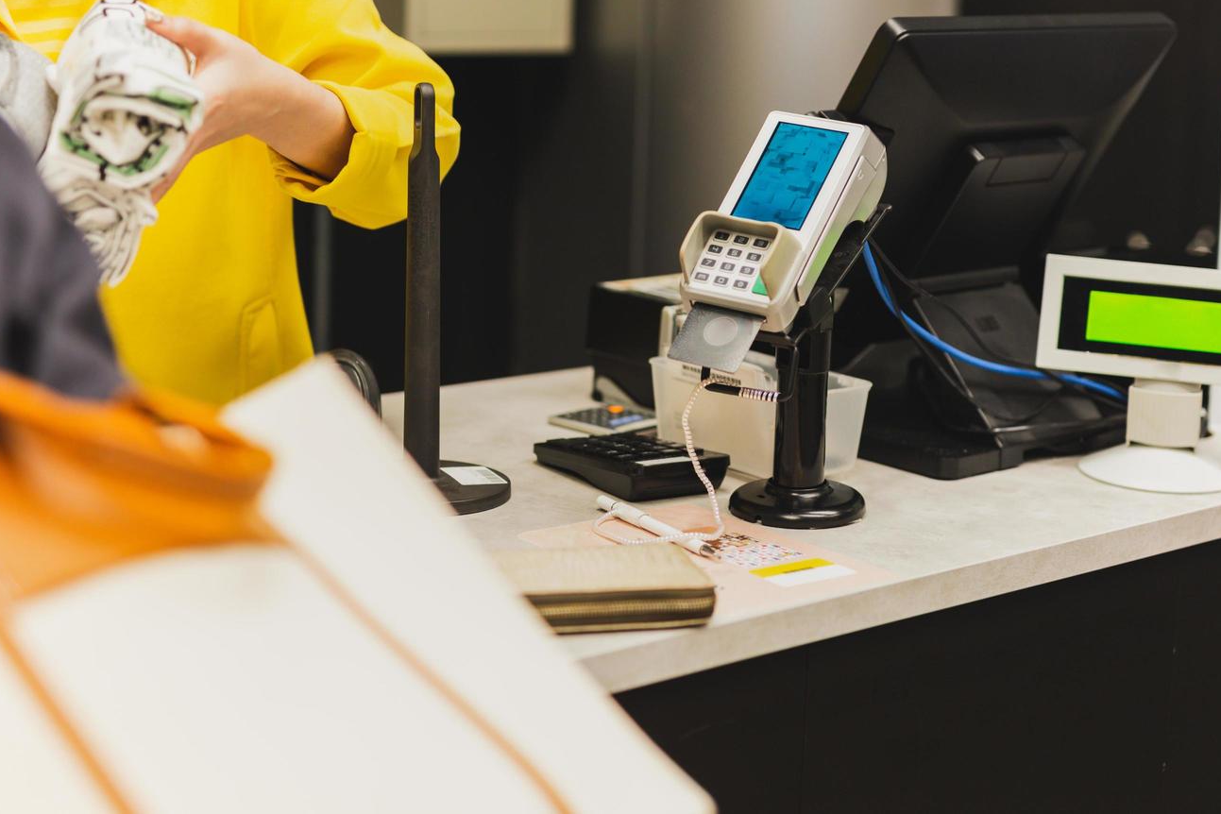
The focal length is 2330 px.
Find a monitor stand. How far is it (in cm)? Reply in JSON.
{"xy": [975, 412], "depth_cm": 168.4}
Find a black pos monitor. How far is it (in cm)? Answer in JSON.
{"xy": [980, 222], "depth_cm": 173.8}
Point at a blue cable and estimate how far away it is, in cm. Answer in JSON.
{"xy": [969, 356], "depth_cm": 171.7}
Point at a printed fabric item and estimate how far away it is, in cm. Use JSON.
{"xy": [116, 127], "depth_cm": 116.6}
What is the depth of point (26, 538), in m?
0.92
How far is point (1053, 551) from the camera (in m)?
1.50
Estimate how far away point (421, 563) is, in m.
1.00
